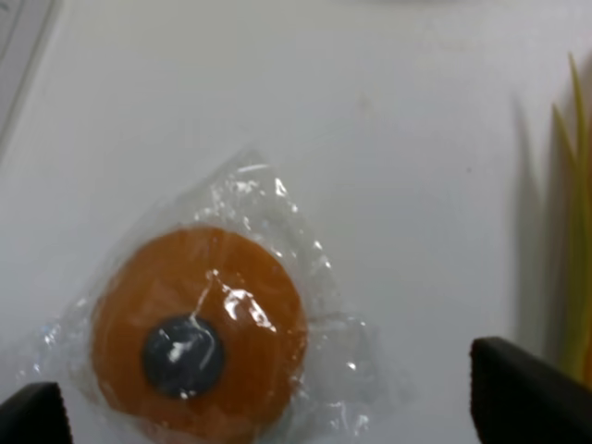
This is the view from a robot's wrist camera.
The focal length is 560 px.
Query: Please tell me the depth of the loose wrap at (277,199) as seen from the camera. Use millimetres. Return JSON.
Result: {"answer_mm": 207}
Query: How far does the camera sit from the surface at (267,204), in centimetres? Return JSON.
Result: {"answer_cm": 20.7}
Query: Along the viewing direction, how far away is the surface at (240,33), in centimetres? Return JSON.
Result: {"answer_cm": 20.7}
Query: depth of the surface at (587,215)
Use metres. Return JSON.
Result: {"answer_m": 0.192}
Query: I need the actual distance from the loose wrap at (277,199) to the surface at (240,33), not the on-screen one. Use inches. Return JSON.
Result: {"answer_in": 2.4}
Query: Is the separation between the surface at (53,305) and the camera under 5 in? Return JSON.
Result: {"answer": false}
